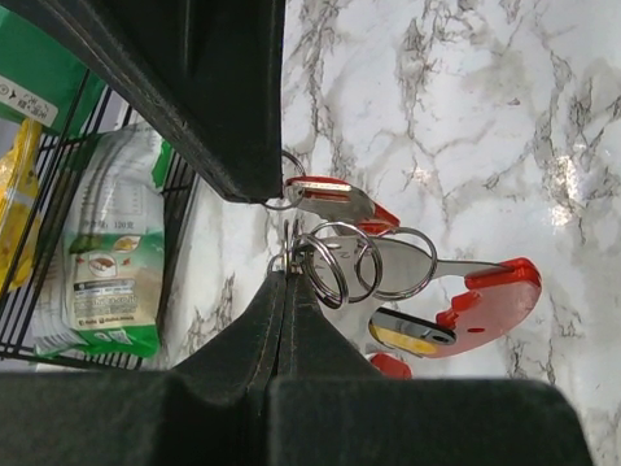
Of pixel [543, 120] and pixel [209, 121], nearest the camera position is pixel [209, 121].
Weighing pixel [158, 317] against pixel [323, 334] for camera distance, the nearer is pixel [323, 334].
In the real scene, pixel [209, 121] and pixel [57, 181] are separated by 43.0 cm, point to point.
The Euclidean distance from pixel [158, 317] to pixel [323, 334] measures 49.4 cm.
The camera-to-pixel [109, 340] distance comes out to 49.4 cm.
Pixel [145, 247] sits 52.0 cm from the camera.
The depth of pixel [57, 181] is 49.4 cm.
